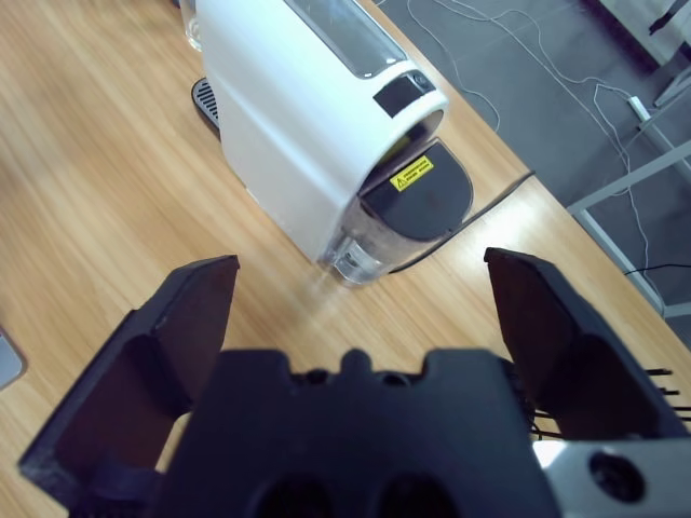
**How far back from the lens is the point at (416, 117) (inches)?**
8.3 inches

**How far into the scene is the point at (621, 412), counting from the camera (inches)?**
2.5 inches

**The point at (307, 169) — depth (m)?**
0.263 metres

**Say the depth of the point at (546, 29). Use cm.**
222.6 centimetres

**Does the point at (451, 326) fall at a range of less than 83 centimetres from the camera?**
Yep

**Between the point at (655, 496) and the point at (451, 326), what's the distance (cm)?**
39.4 centimetres

